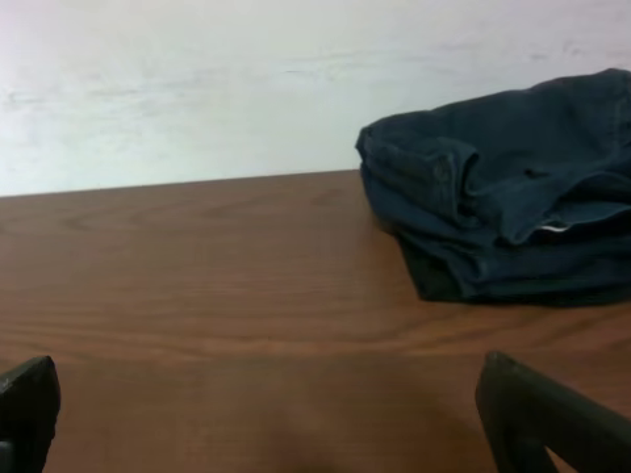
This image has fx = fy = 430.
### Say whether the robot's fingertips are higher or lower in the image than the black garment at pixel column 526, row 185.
lower

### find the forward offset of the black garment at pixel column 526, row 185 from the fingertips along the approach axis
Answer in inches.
8.2 inches

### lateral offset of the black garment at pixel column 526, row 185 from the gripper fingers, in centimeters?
right: 17.8 centimeters

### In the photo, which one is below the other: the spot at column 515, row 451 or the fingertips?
the spot at column 515, row 451

